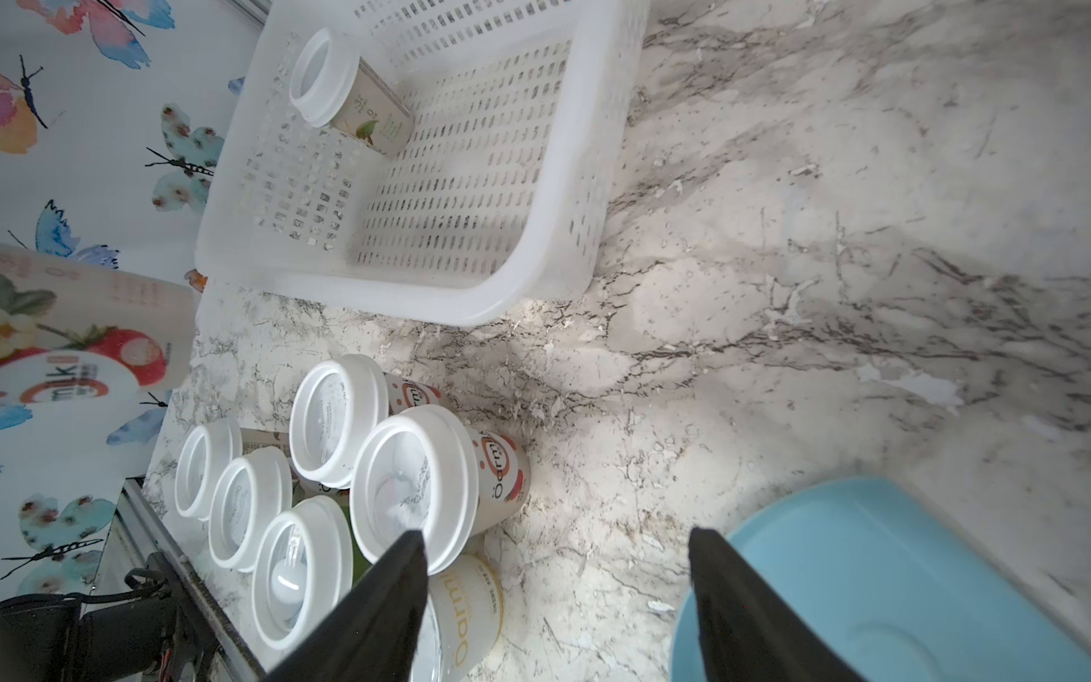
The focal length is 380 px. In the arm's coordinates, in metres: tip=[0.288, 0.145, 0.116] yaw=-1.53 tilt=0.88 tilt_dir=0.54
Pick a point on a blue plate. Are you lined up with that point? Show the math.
Blue plate: at (885, 590)
Where the gripper would land if it went straight down: (664, 508)
Gap right in the image ≈ 0.080 m
Gap up in the image ≈ -0.021 m
Image right, in the arm's axes = (cos(yaw), sin(yaw)) = (cos(-1.53), sin(-1.53)) = (0.041, -0.999)
Image up, in the arm's axes = (-sin(yaw), cos(yaw)) = (0.999, 0.041)
Move = gap right · image right + gap up · image up = 0.080 · (0.041, -0.999) + (-0.021) · (0.999, 0.041) = (-0.018, -0.081) m
Target = tip + move = (0.288, 0.145) + (-0.018, -0.081) = (0.270, 0.064) m
Distance to move = √((-0.018)² + (-0.081)²) = 0.083 m
Lined up (within 0.02 m)? 0.083 ≥ 0.02, so no
